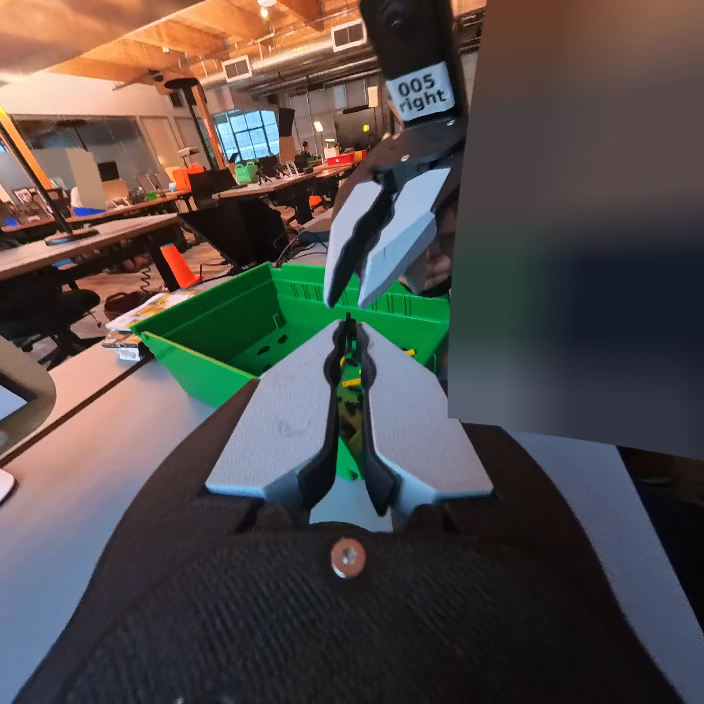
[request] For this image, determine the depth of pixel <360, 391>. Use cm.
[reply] about 33.4 cm
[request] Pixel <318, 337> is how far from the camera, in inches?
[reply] about 4.6 in
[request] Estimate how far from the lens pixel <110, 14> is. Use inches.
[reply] about 131.3 in
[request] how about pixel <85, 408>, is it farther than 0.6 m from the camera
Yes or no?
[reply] no
